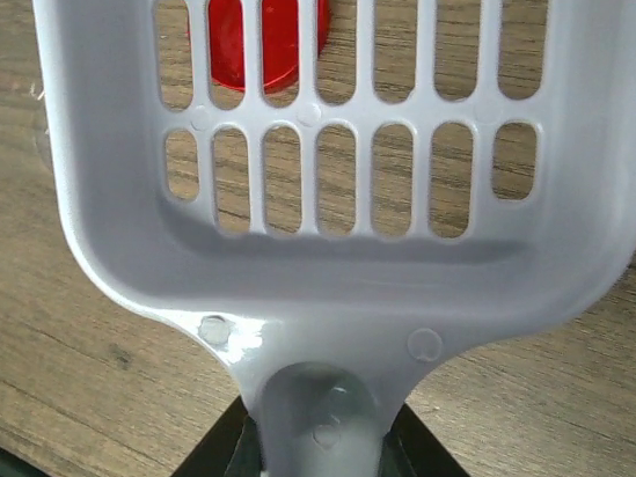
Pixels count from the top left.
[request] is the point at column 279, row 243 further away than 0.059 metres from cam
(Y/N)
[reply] Y.
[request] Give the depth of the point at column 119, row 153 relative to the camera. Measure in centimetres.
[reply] 8.5
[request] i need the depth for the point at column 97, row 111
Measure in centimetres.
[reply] 8.0
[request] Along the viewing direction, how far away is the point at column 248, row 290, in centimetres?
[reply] 8.0
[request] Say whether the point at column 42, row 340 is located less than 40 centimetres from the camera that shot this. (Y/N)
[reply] Y.
